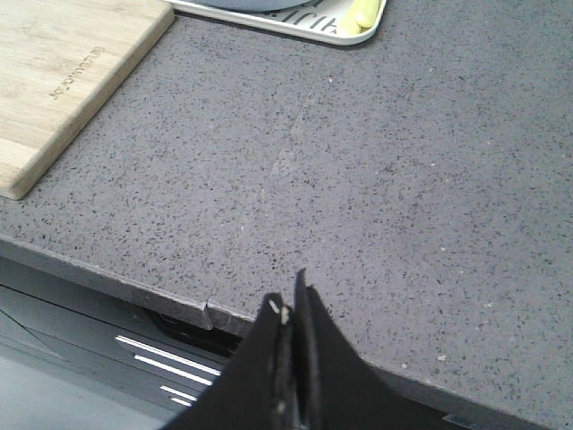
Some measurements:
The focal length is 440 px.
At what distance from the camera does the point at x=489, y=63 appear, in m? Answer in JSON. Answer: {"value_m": 0.413}
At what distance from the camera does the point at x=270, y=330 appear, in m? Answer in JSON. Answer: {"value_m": 0.091}
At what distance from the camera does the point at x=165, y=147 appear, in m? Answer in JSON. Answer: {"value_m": 0.344}
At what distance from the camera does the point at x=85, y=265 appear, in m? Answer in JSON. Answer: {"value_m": 0.285}
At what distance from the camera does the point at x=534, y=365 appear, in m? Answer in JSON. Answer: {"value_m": 0.253}
